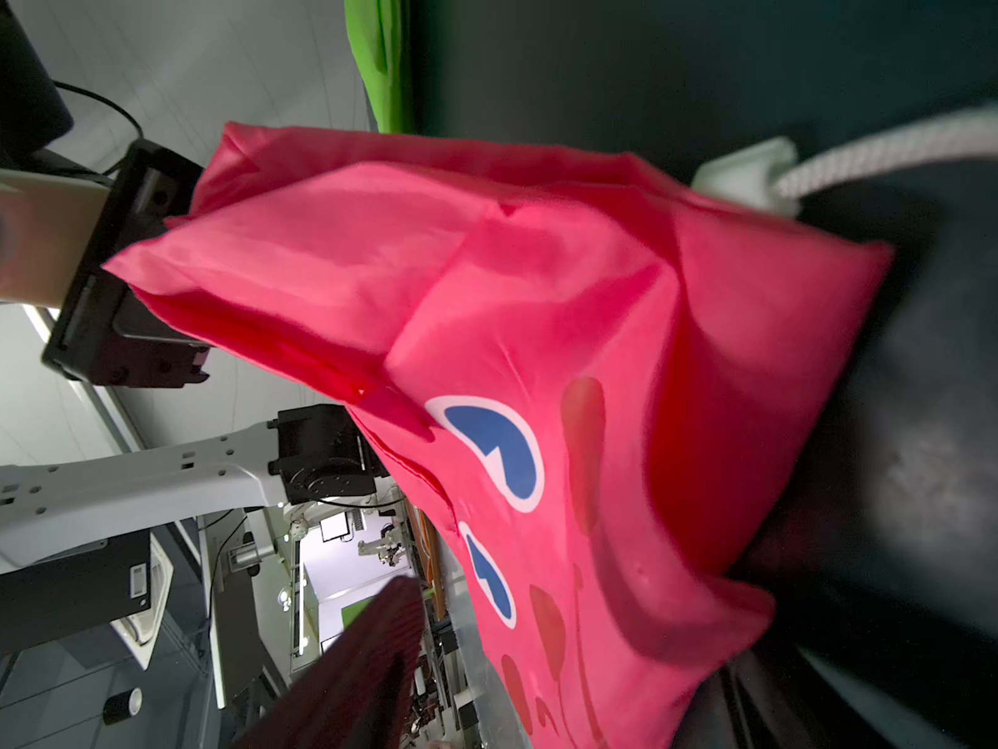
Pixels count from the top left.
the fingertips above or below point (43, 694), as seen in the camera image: above
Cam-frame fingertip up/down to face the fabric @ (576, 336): up
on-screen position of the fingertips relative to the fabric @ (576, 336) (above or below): below
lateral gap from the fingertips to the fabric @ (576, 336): 0.4 centimeters right
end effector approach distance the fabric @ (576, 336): 0.7 centimeters
